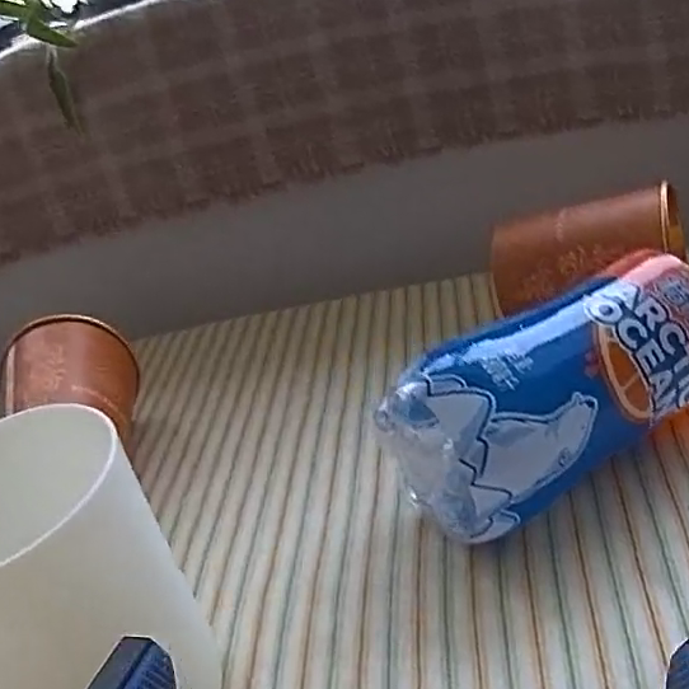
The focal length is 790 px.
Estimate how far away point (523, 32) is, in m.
0.398
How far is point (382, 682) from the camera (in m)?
0.228
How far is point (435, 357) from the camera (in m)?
0.251
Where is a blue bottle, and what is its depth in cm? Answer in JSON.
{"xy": [554, 392], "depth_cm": 24.2}
